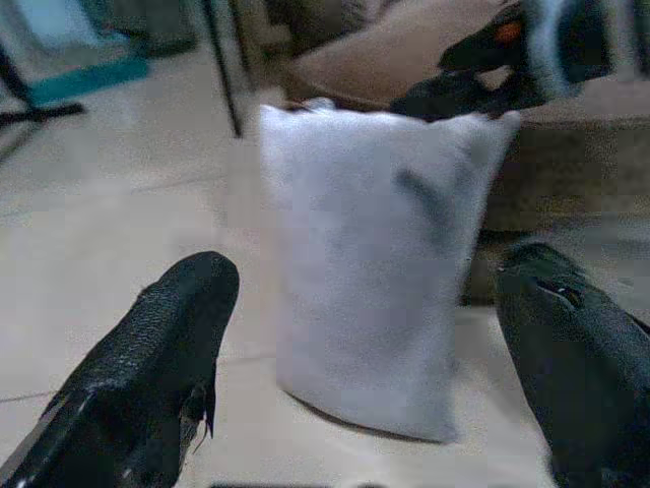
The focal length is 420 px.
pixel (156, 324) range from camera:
6.6 centimeters.
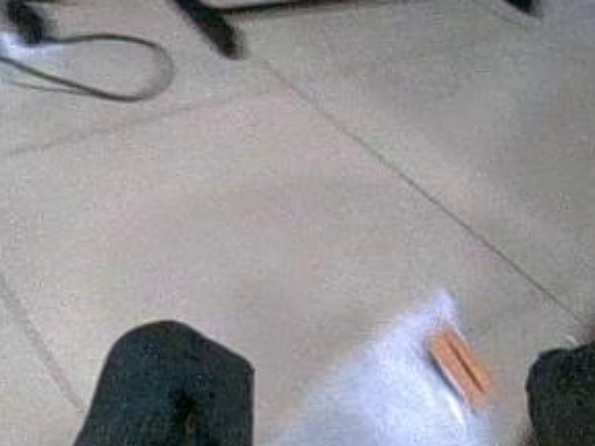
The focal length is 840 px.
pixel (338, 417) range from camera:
42.4 centimeters.
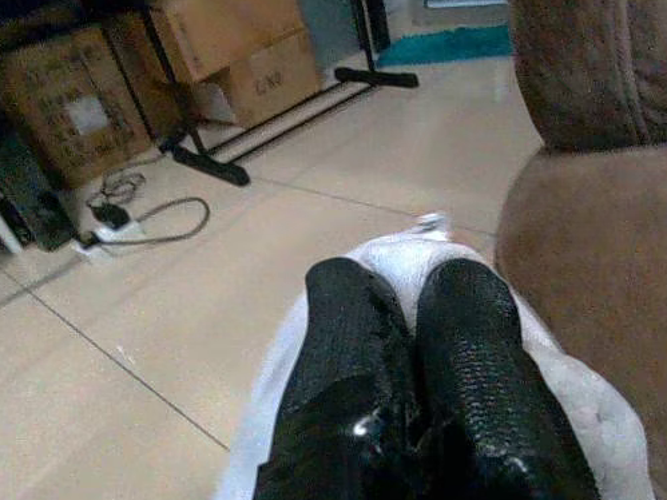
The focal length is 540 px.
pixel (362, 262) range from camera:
9.7 centimeters.
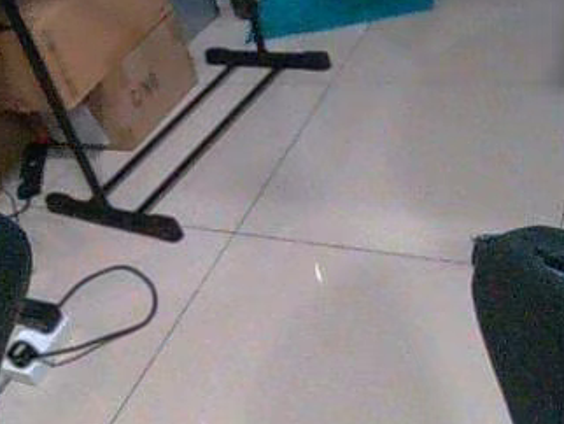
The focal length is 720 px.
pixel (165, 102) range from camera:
170.6 centimeters.
